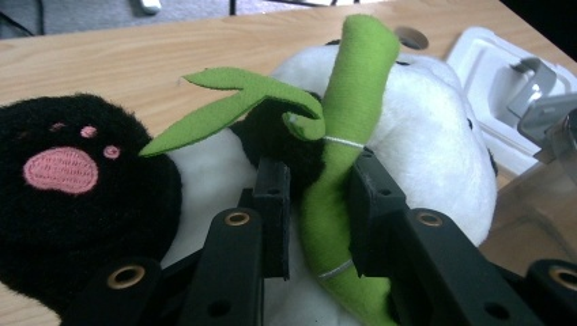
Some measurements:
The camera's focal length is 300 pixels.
distance from the green bamboo stalk at column 340, row 156 to pixel column 388, row 193 = 2.0cm
distance from pixel column 407, row 186 to pixel column 433, row 101 = 3.7cm
distance from pixel column 245, row 38 to pixel column 373, row 150 = 27.3cm
distance from pixel column 402, row 226 to pixel column 336, row 143 = 3.1cm
